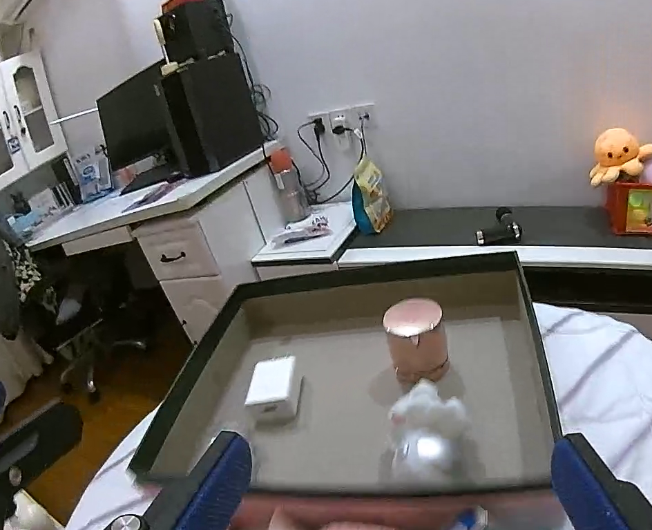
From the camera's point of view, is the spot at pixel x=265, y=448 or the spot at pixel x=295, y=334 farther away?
the spot at pixel x=295, y=334
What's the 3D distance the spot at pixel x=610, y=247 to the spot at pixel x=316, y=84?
around 1.06 metres
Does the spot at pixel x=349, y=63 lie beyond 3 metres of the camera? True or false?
false
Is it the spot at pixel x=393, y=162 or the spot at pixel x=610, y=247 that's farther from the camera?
the spot at pixel x=393, y=162
